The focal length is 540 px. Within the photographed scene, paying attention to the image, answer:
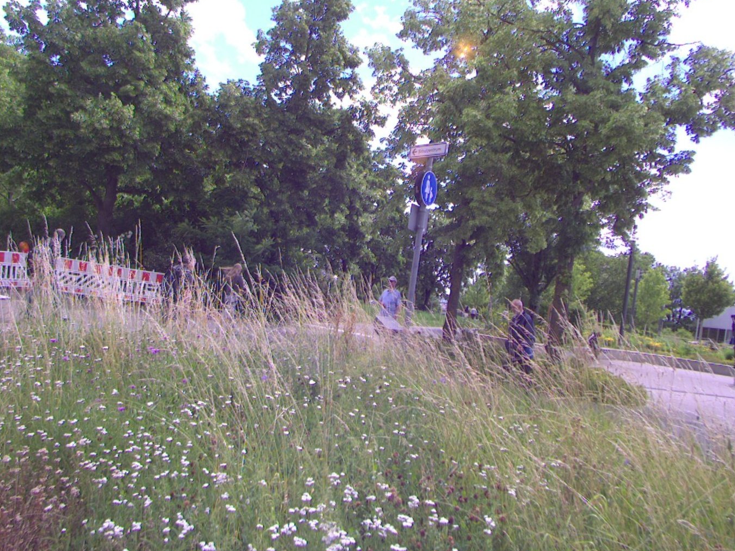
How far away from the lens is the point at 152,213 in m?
21.1

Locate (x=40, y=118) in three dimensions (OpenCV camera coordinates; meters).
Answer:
(-9.62, -4.44, 15.41)

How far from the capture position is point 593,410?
4.85 meters

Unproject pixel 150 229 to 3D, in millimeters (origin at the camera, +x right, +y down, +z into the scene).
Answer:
(-8252, -1678, 20048)

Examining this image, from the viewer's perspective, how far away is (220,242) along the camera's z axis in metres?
19.1

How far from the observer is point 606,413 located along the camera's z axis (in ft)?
15.6

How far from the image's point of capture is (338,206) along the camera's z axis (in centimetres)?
1828

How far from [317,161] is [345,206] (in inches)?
67.4

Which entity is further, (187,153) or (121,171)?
(187,153)

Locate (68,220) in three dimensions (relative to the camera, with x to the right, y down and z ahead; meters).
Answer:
(-10.34, -1.82, 18.12)

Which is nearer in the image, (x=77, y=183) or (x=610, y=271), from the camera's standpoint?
(x=77, y=183)

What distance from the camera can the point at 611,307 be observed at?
77.2 meters

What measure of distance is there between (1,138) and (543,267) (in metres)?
23.4

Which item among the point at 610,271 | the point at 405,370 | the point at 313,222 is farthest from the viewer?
the point at 610,271

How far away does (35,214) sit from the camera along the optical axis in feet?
63.0

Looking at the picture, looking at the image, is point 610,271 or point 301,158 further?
point 610,271

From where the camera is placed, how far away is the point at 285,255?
60.3 feet

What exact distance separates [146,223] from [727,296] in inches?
1231

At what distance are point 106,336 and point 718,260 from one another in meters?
36.2

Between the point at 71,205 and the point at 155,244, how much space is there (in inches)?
220

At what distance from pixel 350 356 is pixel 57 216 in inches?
803

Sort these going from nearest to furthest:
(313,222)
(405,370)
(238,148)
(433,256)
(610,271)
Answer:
(405,370) → (238,148) → (313,222) → (433,256) → (610,271)

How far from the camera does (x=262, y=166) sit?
1772 centimetres
